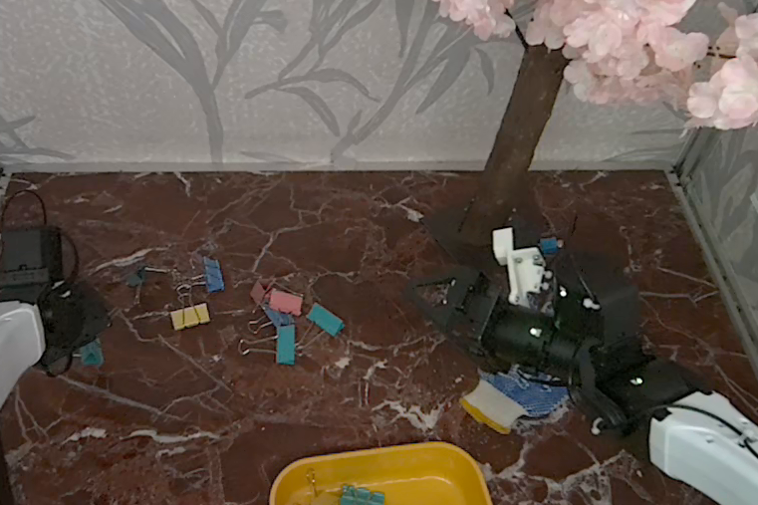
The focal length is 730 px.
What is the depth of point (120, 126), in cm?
121.8
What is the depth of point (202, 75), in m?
1.14
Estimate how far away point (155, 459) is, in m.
0.92
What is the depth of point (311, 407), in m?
0.96
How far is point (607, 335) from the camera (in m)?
0.62
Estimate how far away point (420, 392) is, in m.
0.97
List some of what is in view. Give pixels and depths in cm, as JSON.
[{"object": "large teal binder clip", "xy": [318, 314], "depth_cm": 104.3}]
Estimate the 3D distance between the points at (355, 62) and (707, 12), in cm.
64.8
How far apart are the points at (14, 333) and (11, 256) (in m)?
0.15
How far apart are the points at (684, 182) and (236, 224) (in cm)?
76.8
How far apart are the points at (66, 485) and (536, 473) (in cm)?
57.6
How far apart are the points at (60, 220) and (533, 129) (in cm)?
73.1
